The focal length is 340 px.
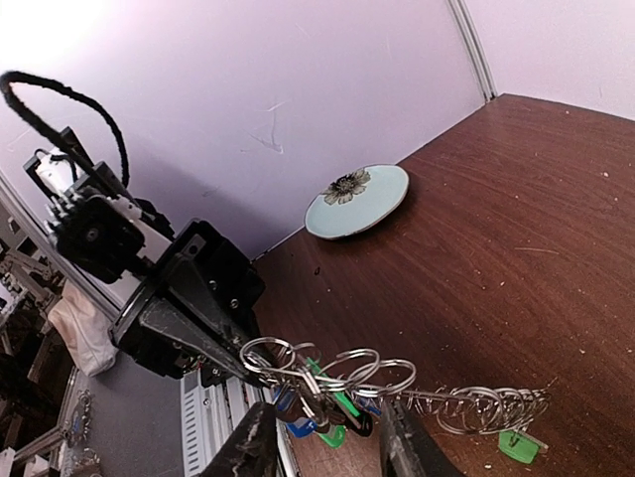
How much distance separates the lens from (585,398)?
19.7cm

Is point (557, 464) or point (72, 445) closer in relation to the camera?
point (557, 464)

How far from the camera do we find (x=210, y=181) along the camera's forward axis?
0.626 meters

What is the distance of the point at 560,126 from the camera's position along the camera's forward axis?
467 mm

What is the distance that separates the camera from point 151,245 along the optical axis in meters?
0.228

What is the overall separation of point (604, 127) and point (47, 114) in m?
0.988

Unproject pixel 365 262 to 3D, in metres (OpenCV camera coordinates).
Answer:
(0.062, 0.038, 0.477)

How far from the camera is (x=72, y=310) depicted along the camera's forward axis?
57.0 cm

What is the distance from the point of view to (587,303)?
0.835ft

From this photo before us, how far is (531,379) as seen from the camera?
24.0 centimetres

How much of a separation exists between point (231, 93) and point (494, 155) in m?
0.480

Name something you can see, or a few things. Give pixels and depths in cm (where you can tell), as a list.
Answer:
- keyring [466,407]
- pale plate [357,198]: 60.5 cm

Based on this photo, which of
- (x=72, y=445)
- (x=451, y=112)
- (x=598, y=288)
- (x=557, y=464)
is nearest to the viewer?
(x=557, y=464)

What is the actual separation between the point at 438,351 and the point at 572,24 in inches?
22.72

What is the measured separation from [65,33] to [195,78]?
0.279 meters

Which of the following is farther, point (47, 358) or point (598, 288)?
point (47, 358)

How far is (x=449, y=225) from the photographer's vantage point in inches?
17.45

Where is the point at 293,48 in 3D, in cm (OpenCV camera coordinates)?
(-5.4, -35.3, 56.7)
